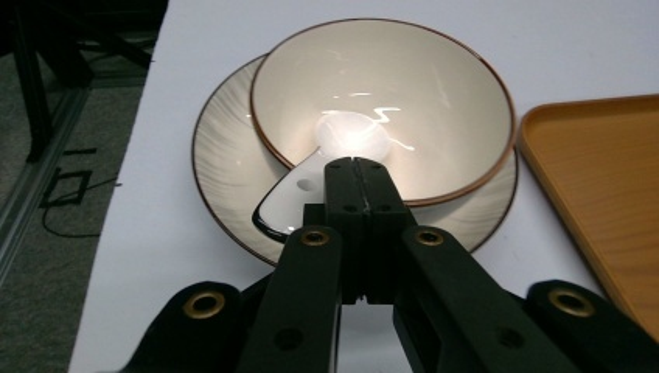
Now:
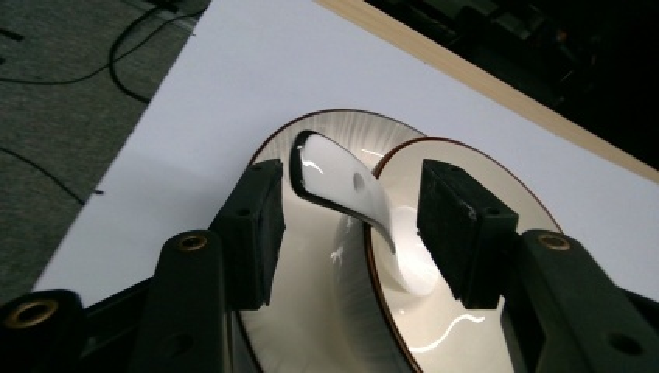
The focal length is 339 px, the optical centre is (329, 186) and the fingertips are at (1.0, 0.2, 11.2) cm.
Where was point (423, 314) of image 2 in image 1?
[402, 169]
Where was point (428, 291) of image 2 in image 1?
[385, 153]
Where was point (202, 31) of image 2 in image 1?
[159, 56]
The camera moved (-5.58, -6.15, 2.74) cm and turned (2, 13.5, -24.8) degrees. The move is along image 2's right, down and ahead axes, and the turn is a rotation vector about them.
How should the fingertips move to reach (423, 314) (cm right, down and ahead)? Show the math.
Match in image 1: (402, 169)
Lens distortion: small
Without the rotation = (402, 169) rotated by (-2, -13.5, 24.8) degrees = (321, 195)
Shift in y = 195 - 314 = -119 px
Pixels from centre = 195 - 186 = 9 px
Depth = (focal length * move down - pixels from centre * move ahead) / shift = (339 * (-6.15) - 9 * 2.74) / (-119) = (-2084.85 - 24.66) / (-119) = -2109.51 / (-119) = 17.7 cm
Right of the camera = (x - centre x) * depth / focal length = (423 - 329) * 17.7 / 339 = 4.9 cm
Down from the camera = (y - centre y) * depth / focal length = (314 - 186) * 17.7 / 339 = 6.7 cm
Offset = (right, down, depth) - fingertips = (4.9, 6.7, 17.7) - (1.0, 0.2, 11.2) = (3.9, 6.5, 6.5) cm
Between the fingers? no
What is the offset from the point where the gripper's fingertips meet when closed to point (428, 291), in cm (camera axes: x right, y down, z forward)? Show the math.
Match in image 1: (385, 153)
Lens distortion: small
Without the rotation = (385, 153) rotated by (-2, -13.5, 24.8) degrees = (313, 174)
Shift in y = 174 - 291 = -117 px
Pixels from centre = 174 - 186 = -12 px
Depth = (focal length * move down - pixels from centre * move ahead) / shift = (339 * (-6.15) - (-12) * 2.74) / (-117) = (-2084.85 - (-32.88)) / (-117) = -2051.97 / (-117) = 17.5 cm
Right of the camera = (x - centre x) * depth / focal length = (428 - 329) * 17.5 / 339 = 5.1 cm
Down from the camera = (y - centre y) * depth / focal length = (291 - 186) * 17.5 / 339 = 5.4 cm
Offset = (right, down, depth) - fingertips = (5.1, 5.4, 17.5) - (1.0, 0.2, 11.2) = (4.1, 5.2, 6.3) cm
Between the fingers? no
